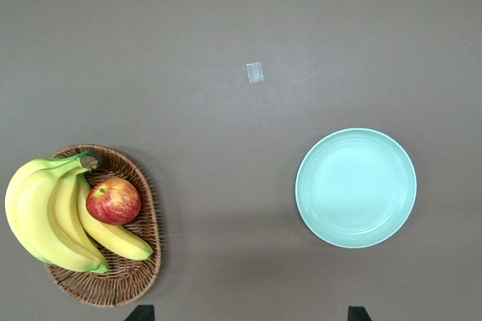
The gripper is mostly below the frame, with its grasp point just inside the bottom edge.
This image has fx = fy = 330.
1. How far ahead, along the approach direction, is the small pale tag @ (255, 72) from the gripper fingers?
387 mm
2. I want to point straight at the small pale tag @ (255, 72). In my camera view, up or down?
up
